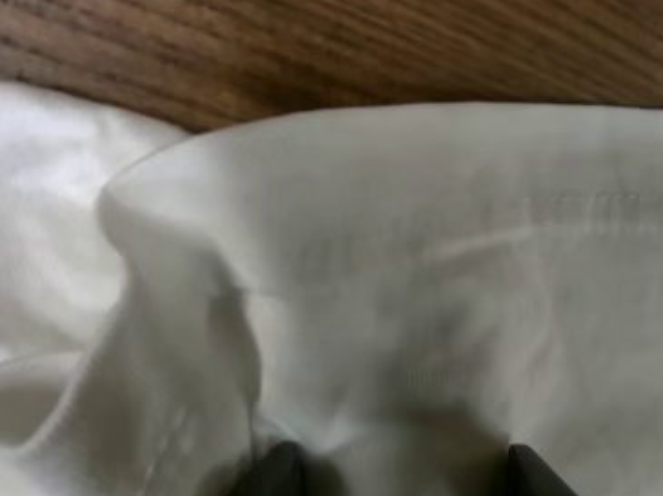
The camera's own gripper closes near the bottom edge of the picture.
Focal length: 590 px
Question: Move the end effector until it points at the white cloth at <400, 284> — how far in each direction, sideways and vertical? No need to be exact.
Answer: 0 centimetres left; 3 centimetres up.

